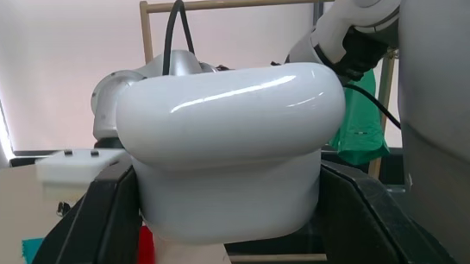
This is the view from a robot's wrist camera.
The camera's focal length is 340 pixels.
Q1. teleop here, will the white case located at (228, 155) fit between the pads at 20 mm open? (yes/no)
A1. no

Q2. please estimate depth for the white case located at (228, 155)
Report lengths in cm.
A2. roughly 7.7 cm

